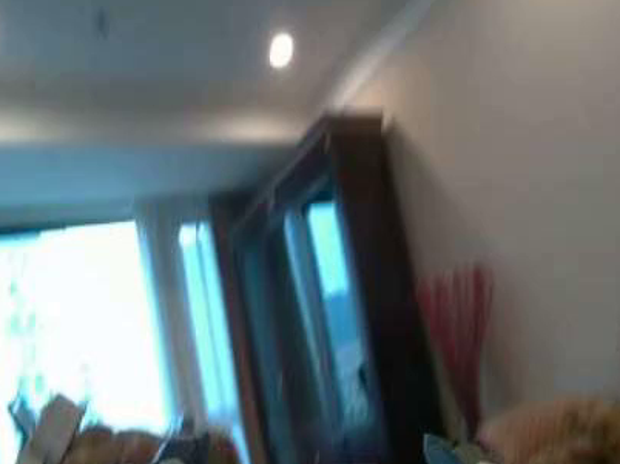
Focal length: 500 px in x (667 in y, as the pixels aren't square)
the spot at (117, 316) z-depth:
4.07 meters.
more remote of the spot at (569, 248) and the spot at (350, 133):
The spot at (350, 133).
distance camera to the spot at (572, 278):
2.13 meters.
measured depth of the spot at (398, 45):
3.02 meters.
